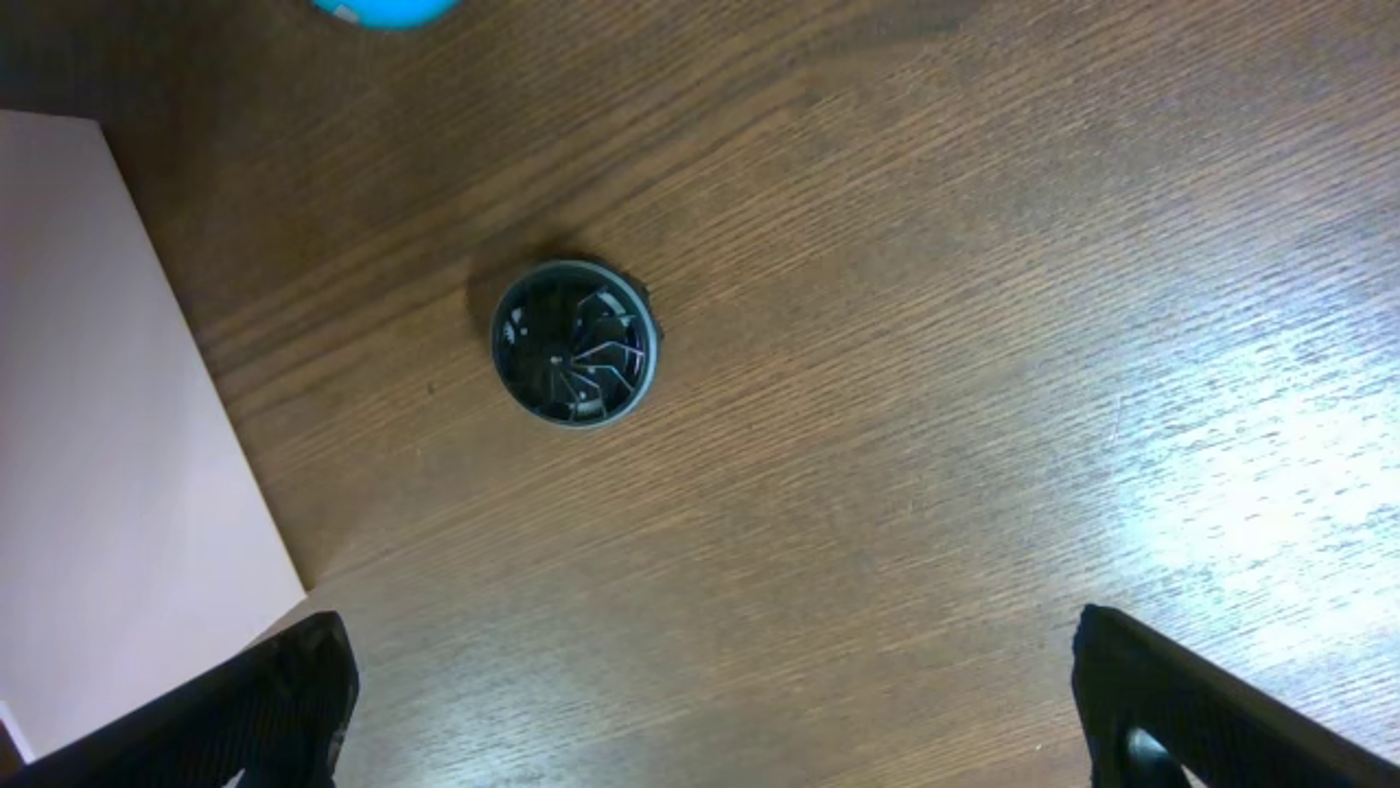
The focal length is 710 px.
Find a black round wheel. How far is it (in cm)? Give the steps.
Pixel: (576, 338)
Opposite edges: (493, 343), (657, 343)
Size in the image = 657 - 493 = 164 px
Physical size ≈ 5.2 cm
Distance from the camera = focal length · physical size / size in the image = 710 · 5.2 / 164 = 22.5 cm
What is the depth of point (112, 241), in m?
0.239
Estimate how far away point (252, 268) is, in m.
0.250
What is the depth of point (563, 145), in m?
0.225
